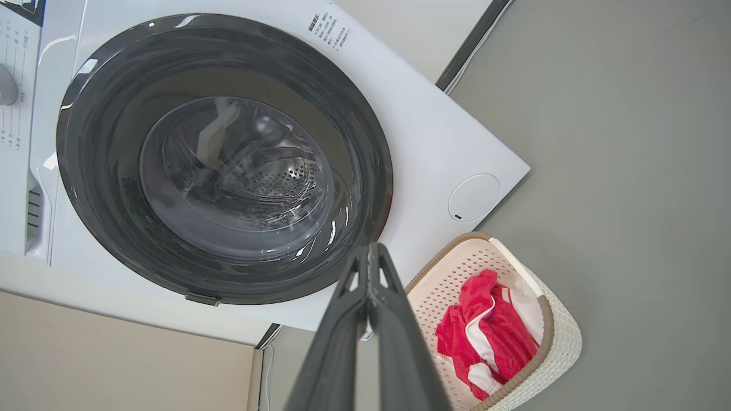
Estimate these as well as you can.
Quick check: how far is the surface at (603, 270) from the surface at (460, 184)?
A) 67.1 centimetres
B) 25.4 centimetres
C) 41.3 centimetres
B)
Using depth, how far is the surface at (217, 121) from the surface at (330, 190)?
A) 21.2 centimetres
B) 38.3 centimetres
A)
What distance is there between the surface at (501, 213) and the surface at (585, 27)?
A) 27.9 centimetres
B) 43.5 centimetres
B)
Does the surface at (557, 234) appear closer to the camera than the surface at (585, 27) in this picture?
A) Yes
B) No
A)
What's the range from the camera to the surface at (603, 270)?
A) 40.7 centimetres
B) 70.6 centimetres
A)
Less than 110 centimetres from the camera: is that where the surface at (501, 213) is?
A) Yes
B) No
A)
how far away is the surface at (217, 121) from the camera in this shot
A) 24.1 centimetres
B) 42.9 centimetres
B)
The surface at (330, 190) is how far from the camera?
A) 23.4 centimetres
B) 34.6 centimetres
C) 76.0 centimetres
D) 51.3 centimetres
D)
